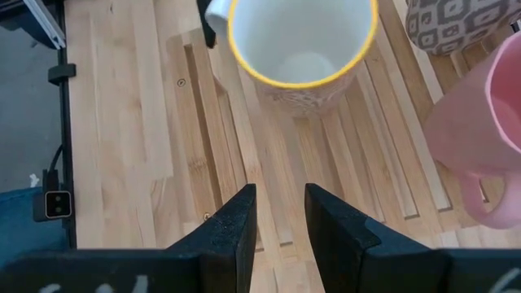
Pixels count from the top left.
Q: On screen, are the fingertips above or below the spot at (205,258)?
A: above
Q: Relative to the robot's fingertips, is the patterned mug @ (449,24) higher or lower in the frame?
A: higher
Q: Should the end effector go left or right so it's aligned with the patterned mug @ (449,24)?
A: right
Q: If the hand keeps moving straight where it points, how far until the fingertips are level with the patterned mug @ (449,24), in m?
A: 0.113
